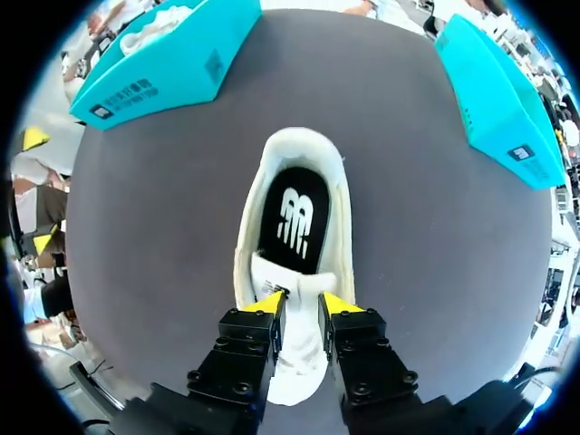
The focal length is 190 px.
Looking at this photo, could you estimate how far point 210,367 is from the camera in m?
0.051

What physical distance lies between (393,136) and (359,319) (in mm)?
227

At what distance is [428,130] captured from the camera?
21.2 cm

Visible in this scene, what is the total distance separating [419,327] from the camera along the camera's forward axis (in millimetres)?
205

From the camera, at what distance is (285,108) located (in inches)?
8.43

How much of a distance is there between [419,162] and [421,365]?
1.048 ft

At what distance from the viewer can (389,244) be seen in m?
0.209

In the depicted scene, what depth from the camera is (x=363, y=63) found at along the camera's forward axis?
0.215 metres

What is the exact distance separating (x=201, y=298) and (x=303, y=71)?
13.69 inches

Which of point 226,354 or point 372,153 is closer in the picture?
point 226,354

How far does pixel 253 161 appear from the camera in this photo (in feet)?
0.698

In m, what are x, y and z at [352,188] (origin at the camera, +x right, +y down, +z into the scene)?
(0.057, -0.040, 0.211)

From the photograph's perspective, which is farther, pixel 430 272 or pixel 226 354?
pixel 430 272

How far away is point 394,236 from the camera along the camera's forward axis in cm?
20.9

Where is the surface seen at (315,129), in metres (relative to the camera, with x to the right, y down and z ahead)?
(0.015, -0.114, 0.213)

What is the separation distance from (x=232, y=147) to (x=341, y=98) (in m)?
0.157
